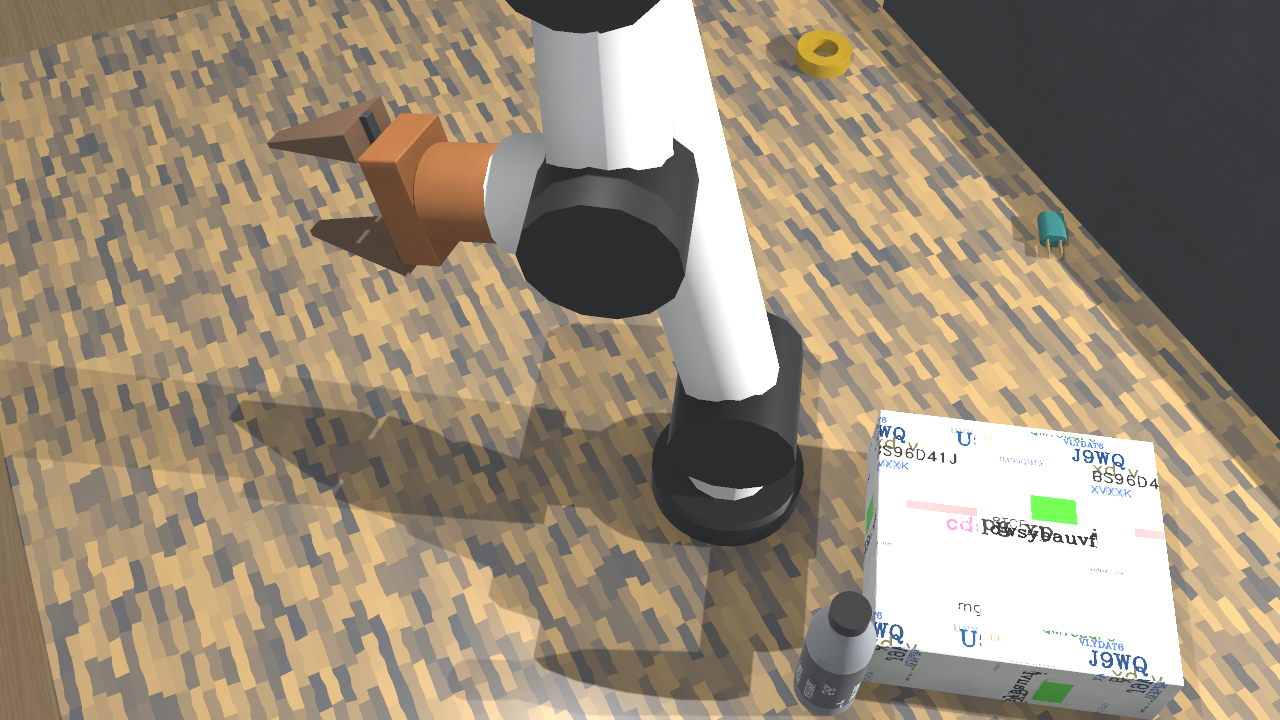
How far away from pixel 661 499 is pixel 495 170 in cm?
41.1

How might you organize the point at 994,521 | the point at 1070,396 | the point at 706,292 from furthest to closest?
the point at 1070,396, the point at 994,521, the point at 706,292

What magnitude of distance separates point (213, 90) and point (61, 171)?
188 mm

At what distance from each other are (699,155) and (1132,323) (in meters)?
0.657

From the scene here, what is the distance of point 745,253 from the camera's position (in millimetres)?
874

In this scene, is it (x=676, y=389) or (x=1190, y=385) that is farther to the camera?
(x=1190, y=385)

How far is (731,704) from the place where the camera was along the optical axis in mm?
1009

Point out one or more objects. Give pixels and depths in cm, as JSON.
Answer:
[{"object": "bottle", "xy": [835, 655], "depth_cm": 92.4}]

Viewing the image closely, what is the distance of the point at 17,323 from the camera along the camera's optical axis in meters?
1.224

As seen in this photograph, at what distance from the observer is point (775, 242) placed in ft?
4.282

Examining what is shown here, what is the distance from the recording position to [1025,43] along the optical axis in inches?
69.69

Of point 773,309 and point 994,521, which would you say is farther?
point 773,309

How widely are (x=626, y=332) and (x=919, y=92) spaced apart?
19.10 inches

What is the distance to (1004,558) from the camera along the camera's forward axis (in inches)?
39.85

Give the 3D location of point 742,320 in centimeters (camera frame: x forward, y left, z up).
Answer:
(90.3, -7.3, 2.8)

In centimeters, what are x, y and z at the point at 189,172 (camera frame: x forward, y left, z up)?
(134.9, 48.1, 20.0)

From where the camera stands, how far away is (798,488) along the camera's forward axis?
109.2 cm

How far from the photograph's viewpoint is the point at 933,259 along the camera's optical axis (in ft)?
4.250
